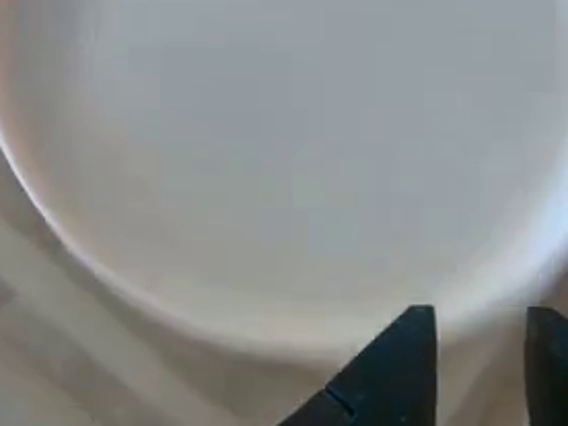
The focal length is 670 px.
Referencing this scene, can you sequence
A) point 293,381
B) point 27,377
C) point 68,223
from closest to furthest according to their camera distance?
point 68,223 < point 27,377 < point 293,381

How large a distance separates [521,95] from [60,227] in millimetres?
138

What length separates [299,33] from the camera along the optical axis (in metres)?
0.208

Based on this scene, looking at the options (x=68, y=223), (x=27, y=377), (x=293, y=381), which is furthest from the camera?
(x=293, y=381)

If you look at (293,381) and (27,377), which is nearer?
(27,377)

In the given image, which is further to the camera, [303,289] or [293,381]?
[293,381]

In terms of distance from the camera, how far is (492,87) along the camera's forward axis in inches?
8.04

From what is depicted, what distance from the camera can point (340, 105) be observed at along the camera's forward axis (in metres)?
0.206

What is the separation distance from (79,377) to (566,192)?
0.160 metres

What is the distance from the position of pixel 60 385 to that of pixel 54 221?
0.205ft

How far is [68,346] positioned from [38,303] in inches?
0.63

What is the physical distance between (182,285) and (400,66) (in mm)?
92

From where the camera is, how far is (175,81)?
20.5cm

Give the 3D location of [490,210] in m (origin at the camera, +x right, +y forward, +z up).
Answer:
(0.063, 0.197, 0.001)

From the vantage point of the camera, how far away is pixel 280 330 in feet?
0.610

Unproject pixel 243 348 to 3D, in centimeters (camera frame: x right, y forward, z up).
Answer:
(-1.0, 18.2, -3.6)

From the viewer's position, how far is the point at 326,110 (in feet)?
0.675

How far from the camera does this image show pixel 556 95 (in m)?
0.200

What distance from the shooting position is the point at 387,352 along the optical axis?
0.084 meters

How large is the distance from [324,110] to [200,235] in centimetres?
5.2

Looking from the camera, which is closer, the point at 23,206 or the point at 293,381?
the point at 23,206

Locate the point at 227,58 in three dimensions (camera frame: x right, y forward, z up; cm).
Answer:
(-1.6, 20.7, 4.6)

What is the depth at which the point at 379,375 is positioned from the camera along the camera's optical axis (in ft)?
0.251
